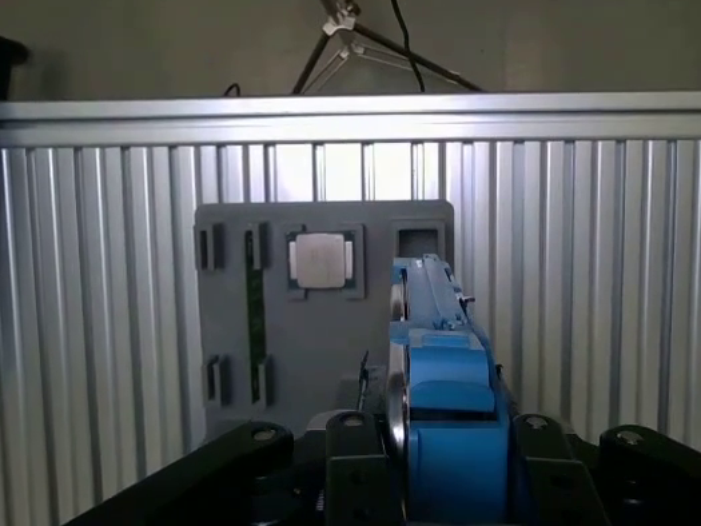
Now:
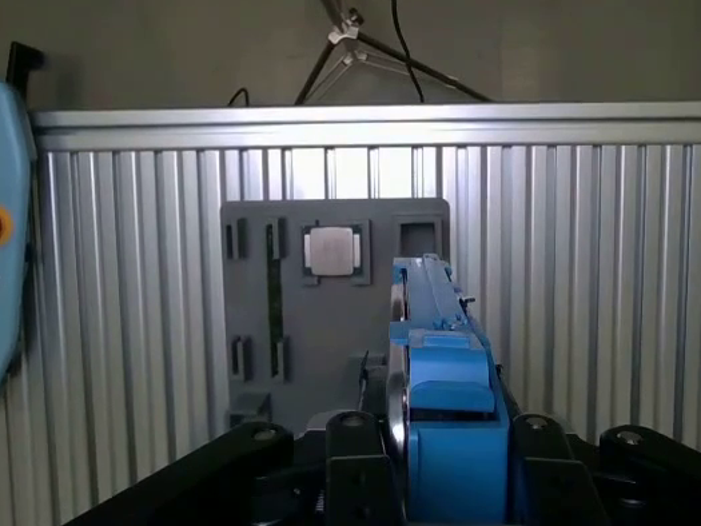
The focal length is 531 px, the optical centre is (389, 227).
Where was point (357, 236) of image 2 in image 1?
[349, 244]
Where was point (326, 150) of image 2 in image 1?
[314, 146]
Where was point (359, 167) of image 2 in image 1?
[352, 165]
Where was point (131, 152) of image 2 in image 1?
[95, 149]
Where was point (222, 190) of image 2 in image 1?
[197, 191]
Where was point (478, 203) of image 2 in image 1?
[486, 205]
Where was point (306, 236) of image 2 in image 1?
[291, 244]
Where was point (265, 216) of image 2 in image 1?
[244, 221]
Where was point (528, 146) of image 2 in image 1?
[542, 141]
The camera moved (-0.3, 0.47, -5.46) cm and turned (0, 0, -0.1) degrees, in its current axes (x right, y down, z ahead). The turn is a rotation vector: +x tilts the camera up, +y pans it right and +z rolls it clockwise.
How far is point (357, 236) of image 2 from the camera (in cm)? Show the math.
In image 1: (349, 244)
Lens distortion: small
Without the rotation = (349, 244) rotated by (0, 0, 0.1) degrees = (349, 244)
Shift in x = 349 - 357 = -8 px, too small to triangulate
Depth by eye ≈ 45.9 cm
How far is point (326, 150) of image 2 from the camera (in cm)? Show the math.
In image 1: (314, 146)
Lens distortion: small
Without the rotation = (314, 146) rotated by (0, 0, 0.1) degrees = (314, 146)
Shift in x = 314 - 326 = -12 px
Pixels from centre = 314 - 389 = -75 px
Depth = (focal length · move right - pixels from centre · move ahead) / shift = (531 · (-0.3) - (-75) · (-5.46)) / (-12) = (-159.3 - 409.5) / (-12) = -568.8 / (-12) = 47.4 cm
